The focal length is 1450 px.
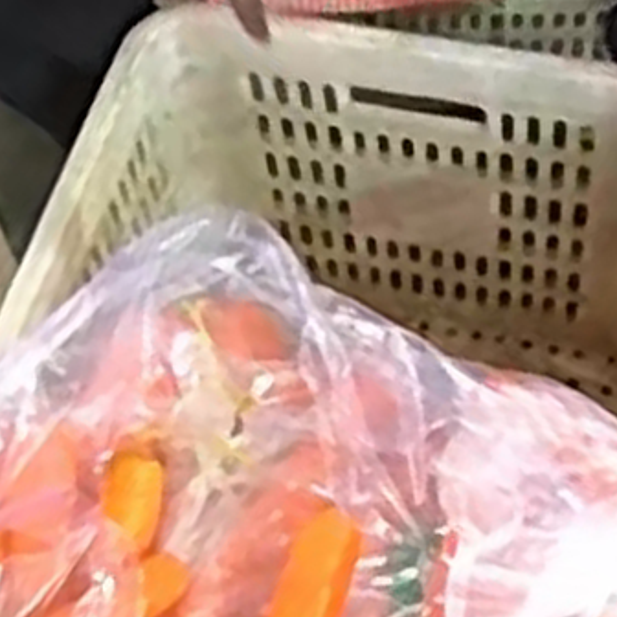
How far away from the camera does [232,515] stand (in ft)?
2.35

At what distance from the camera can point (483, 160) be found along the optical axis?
924 millimetres

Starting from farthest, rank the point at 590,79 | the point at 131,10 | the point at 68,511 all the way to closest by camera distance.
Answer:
the point at 131,10 > the point at 590,79 > the point at 68,511

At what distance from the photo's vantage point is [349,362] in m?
0.65

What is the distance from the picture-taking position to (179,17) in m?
0.90

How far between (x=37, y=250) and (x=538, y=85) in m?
0.31

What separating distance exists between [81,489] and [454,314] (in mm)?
477

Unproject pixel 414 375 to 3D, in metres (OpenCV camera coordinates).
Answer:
(0.048, 0.030, 0.654)

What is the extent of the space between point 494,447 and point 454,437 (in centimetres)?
1.8

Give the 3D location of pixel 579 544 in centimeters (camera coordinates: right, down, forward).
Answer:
(11.4, 9.9, 60.5)

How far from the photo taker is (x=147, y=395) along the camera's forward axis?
70.1cm

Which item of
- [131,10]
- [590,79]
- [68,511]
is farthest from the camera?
[131,10]

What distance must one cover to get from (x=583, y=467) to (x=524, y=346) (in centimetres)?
45.0

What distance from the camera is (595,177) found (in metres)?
0.90

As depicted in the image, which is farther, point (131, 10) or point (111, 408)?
point (131, 10)

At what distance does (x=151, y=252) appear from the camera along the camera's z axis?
27.32 inches

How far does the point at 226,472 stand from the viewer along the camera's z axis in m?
0.72

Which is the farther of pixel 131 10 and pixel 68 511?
pixel 131 10

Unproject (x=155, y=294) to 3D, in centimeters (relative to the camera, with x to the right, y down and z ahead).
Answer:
(-7.4, -0.7, 70.7)

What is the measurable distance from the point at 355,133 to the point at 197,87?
0.11 meters

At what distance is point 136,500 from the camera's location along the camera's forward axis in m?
0.71

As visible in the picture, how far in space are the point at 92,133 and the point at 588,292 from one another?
1.203 feet

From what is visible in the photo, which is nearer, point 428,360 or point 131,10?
point 428,360
